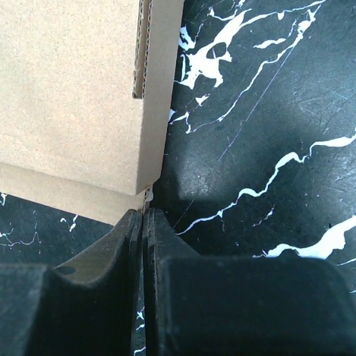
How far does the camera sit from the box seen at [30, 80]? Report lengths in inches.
Approximately 5.0 inches.
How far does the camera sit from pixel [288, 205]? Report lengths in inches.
Approximately 5.2 inches.
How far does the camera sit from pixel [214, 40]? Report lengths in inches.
Approximately 5.4 inches.
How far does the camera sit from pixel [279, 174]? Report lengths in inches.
Approximately 5.3 inches.
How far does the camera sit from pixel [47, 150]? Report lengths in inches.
Approximately 5.3 inches.
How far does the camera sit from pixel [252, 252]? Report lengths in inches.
Approximately 5.5 inches.
